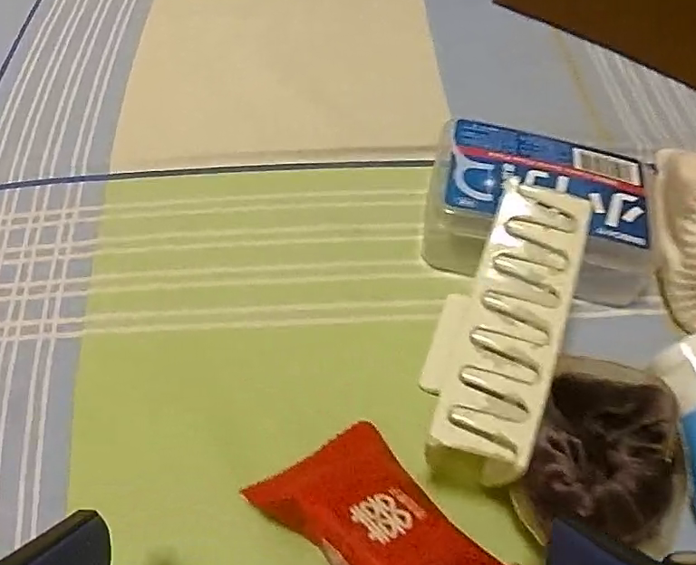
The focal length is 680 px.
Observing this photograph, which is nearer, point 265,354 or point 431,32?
point 265,354

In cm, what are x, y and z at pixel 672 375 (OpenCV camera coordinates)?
(10.6, 2.8, 20.0)

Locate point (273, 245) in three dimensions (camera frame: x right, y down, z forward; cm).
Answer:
(-2.7, -1.4, 24.8)

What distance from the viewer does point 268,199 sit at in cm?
26.0

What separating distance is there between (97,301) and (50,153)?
8.6 cm

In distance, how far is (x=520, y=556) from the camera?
0.186 m

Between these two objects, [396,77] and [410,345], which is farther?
[396,77]

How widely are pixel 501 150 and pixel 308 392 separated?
0.112 metres

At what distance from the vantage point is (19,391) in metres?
0.210

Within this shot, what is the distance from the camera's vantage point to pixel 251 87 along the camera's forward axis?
0.296 metres

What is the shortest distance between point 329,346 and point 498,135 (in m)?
0.103

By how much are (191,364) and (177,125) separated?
0.117 metres

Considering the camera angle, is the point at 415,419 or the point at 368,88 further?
the point at 368,88

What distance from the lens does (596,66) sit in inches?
12.63

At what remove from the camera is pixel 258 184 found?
0.867 feet

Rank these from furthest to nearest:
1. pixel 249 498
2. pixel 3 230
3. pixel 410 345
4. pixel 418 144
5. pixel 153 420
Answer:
1. pixel 418 144
2. pixel 3 230
3. pixel 410 345
4. pixel 153 420
5. pixel 249 498

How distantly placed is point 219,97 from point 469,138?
116mm

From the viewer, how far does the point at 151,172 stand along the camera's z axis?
0.874 feet

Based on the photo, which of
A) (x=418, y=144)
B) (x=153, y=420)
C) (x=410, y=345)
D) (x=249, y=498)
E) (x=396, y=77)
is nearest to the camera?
(x=249, y=498)

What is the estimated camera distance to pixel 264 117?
11.25 inches

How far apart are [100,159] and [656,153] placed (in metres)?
0.247

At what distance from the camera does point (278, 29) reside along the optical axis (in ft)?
1.057

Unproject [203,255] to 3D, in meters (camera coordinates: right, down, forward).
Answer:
(-0.053, -0.010, 0.244)
